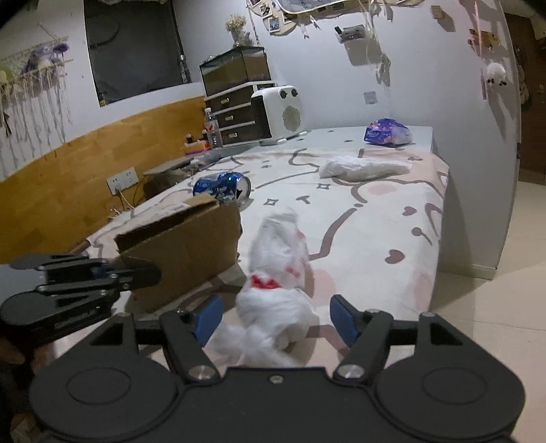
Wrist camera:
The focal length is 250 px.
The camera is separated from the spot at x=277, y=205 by 0.415 meters.
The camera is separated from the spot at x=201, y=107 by 1.401 meters.
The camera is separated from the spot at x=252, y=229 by 0.360 meters.
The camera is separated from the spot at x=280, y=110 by 0.916 meters.
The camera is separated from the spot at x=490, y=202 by 0.832 meters.
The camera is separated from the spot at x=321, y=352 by 0.165 meters.
